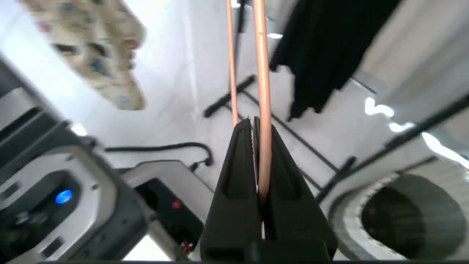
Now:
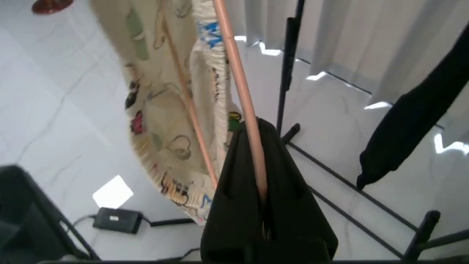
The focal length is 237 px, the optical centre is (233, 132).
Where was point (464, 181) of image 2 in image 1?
[381, 136]
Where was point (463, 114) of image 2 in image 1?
[390, 81]
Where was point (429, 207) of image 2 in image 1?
[350, 153]
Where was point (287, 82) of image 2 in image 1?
[242, 22]
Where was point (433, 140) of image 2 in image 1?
[364, 102]
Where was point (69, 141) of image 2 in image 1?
[20, 66]
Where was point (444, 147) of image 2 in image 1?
[373, 109]
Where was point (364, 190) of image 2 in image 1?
[302, 136]
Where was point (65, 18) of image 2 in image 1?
out of view
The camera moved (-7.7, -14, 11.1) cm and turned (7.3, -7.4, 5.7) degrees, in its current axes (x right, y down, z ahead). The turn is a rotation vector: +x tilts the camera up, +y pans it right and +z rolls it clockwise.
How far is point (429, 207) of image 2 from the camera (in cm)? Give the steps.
In image 1: (350, 153)
Lens distortion: small
Without the rotation = (350, 153) rotated by (-7.3, 7.4, -5.7) degrees = (397, 172)
Shift in y = 172 − 207 = -35 px
Pixels from centre = 172 − 132 = 40 px
Depth = (focal length × move down − pixels from centre × move ahead) ÷ shift = (237 × (-14) − 40 × 11.1) ÷ (-35) = (-3318 − 444) ÷ (-35) = -3762 ÷ (-35) = 107.5 cm
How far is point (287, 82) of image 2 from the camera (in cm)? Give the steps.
In image 1: (242, 22)
Lens distortion: small
Without the rotation = (242, 22) rotated by (-7.3, 7.4, -5.7) degrees = (263, 54)
Shift in y = 54 − 82 = -28 px
Pixels from centre = 54 − 132 = -78 px
Depth = (focal length × move down − pixels from centre × move ahead) ÷ shift = (237 × (-14) − (-78) × 11.1) ÷ (-28) = (-3318 − (-865.8)) ÷ (-28) = -2452.2 ÷ (-28) = 87.6 cm
